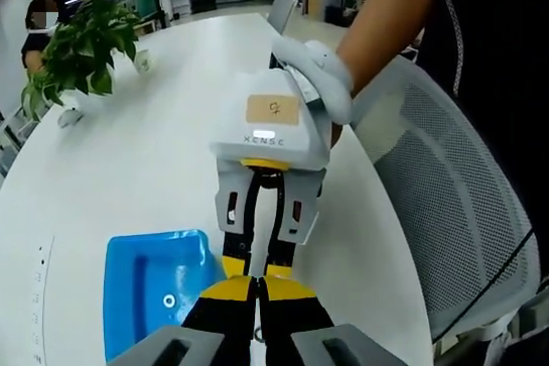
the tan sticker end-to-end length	1.0 inches.
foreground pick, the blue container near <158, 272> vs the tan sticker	The tan sticker.
